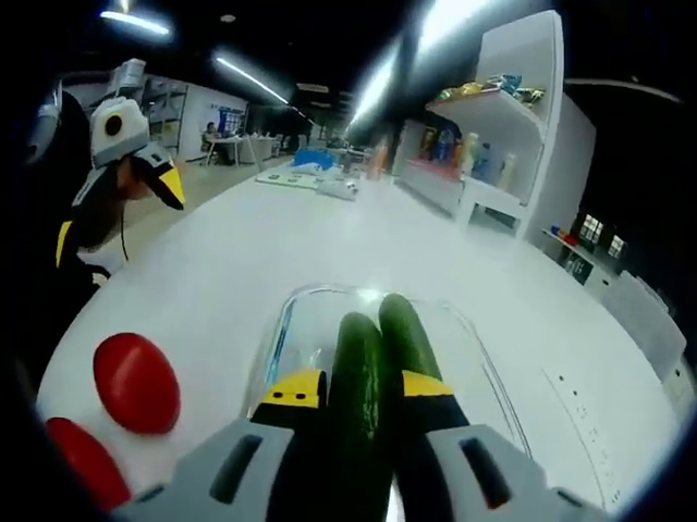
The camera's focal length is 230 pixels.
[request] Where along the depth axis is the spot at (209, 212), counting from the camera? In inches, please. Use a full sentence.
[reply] The distance between the lens and the spot at (209, 212) is 15.5 in.
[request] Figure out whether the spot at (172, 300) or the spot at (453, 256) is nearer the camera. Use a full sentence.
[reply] Depth-wise, of the spot at (453, 256) and the spot at (172, 300), the nearer is the spot at (172, 300).
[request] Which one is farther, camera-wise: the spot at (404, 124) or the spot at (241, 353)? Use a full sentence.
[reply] Of the pair the spot at (404, 124) and the spot at (241, 353), the one farther out is the spot at (404, 124).
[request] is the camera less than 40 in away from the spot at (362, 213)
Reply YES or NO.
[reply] YES
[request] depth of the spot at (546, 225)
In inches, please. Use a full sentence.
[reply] Along the camera's viewing axis, the spot at (546, 225) is 81.7 in out.
